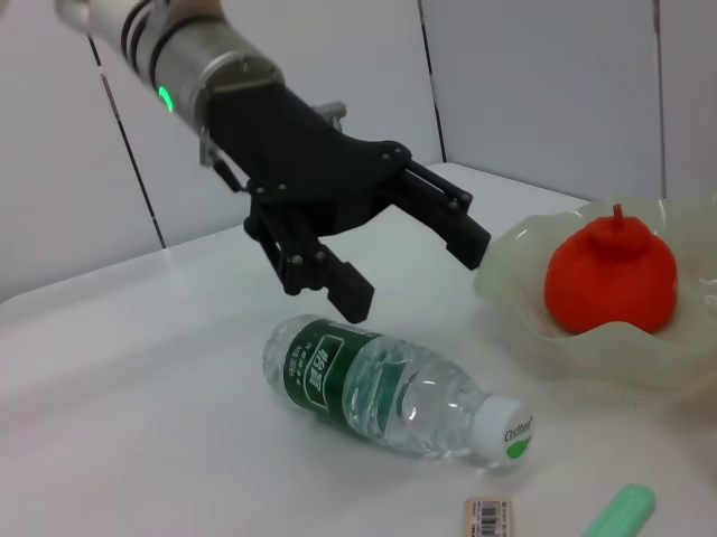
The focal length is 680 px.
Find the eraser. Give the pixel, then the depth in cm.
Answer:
(490,520), 31.3 cm

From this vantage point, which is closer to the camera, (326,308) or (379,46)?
(326,308)

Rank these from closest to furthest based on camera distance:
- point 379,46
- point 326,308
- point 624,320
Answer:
point 624,320 < point 326,308 < point 379,46

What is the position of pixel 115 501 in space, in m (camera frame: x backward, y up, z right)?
(-0.398, -0.135, -0.145)

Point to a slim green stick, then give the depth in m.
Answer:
(622, 516), 0.306 m

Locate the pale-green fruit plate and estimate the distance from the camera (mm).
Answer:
(527, 324), 383 mm

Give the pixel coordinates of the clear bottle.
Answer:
(381, 386)

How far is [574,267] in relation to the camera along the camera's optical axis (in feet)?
1.46

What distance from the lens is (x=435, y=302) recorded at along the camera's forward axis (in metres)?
0.55

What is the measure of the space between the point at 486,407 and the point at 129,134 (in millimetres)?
592

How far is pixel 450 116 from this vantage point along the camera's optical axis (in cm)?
89.6

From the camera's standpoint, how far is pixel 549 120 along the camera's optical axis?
2.323 ft

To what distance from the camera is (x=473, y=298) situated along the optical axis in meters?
0.55

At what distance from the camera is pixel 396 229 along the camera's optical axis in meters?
0.73

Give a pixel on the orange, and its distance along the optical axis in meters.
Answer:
(611, 274), 0.435 meters

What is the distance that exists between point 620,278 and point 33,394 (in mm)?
450

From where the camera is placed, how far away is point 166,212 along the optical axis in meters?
0.82

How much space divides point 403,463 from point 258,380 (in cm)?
15.5

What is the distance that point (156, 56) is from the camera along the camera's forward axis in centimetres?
35.4

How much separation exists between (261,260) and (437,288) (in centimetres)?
22.8

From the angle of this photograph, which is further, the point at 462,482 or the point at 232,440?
the point at 232,440

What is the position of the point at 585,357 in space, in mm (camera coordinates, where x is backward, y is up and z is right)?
(-384, -49, 123)
